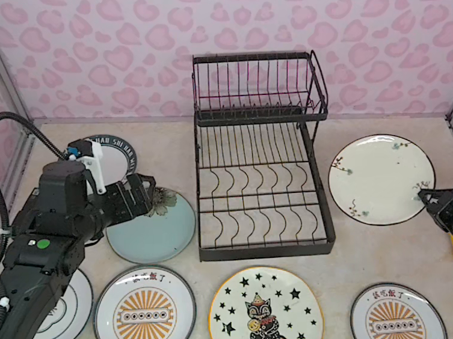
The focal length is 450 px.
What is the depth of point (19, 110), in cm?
121.4
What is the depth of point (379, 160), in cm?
93.0
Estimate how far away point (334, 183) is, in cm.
92.2
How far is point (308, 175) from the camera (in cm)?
107.7
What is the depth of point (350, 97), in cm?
121.5
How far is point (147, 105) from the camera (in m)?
1.238
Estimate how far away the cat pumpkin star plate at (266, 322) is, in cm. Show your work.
Actual size ≈ 22.1 cm
Opposite edges: (208, 313), (324, 332)
Size in pixels = √((324 − 208)² + (332 − 313)²) = 118 px
Distance = focal length × actual size ÷ size in pixels = 450 × 22.1 ÷ 118 = 84.3 cm
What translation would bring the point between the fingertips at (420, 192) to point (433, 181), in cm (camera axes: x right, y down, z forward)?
2.2, -2.1, -0.3
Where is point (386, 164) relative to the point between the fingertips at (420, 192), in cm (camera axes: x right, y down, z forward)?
-3.9, -5.1, 6.9
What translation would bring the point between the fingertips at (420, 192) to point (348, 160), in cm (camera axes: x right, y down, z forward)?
-11.4, -6.0, 8.1
